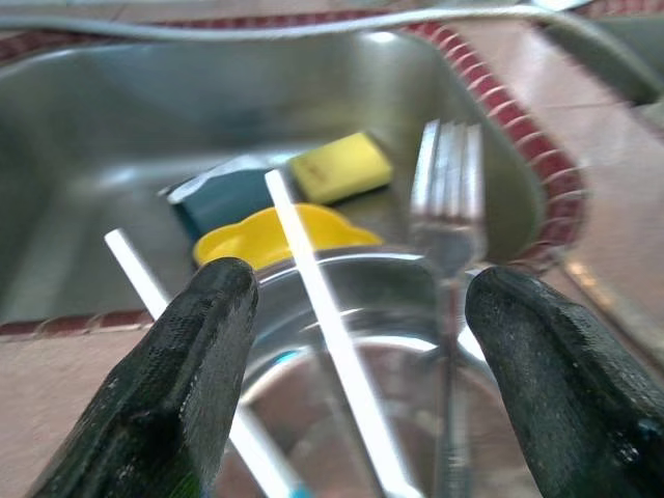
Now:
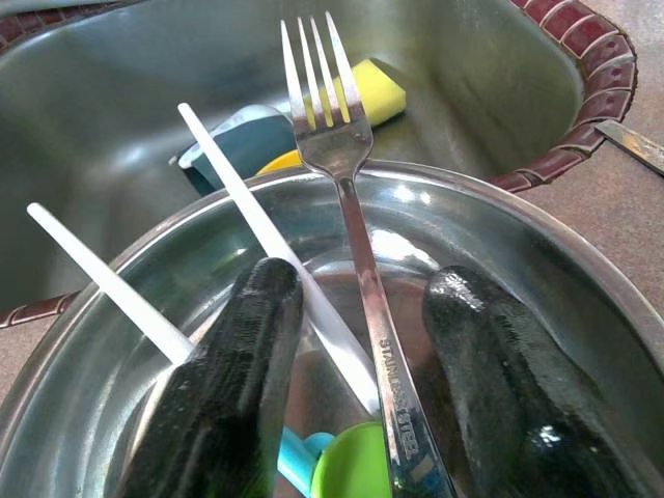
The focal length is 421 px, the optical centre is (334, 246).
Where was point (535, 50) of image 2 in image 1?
[509, 166]
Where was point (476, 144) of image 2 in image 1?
hidden
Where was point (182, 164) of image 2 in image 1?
[173, 198]
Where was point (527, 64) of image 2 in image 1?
[501, 175]
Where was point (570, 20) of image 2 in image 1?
[540, 149]
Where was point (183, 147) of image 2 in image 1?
[175, 182]
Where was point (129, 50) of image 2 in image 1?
[142, 81]
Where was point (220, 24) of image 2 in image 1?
[233, 75]
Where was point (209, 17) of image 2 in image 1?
[224, 67]
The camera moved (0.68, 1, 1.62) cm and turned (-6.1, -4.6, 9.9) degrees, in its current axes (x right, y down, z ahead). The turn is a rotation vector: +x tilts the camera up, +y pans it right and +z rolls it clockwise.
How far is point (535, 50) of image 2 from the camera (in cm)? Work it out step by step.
In image 1: (509, 166)
Lens distortion: small
With the camera's turn undone = (509, 166) rotated by (6.1, 4.6, -9.9) degrees = (534, 80)
Disparity in y = 80 - 50 = 30 px
Pixels from centre = 80 - 246 = -166 px
Depth = (focal length * move down - pixels from centre * move ahead) / disparity = (421 * 1 - (-166) * 1.62) / 30 = (421 - (-268.92)) / 30 = 689.92 / 30 = 23.0 cm
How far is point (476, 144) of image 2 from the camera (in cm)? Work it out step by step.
In image 1: hidden, so can't triangulate
Depth by eye ~ 33.2 cm
